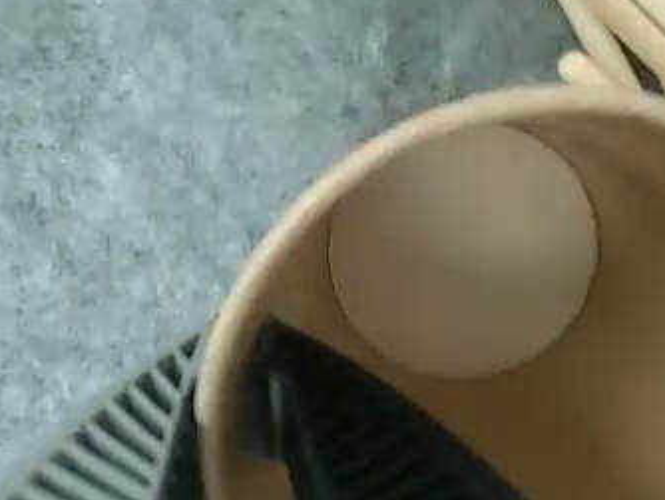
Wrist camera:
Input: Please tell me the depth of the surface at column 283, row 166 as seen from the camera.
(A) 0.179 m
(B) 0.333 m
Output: (A)
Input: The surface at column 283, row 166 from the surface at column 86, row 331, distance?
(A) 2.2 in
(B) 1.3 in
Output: (A)
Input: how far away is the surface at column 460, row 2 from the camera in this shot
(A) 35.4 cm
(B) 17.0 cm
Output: (B)
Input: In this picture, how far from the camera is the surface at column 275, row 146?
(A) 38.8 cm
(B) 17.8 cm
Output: (B)
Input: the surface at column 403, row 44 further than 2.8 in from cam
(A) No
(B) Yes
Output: (B)
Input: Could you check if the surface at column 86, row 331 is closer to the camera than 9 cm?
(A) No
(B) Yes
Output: (A)
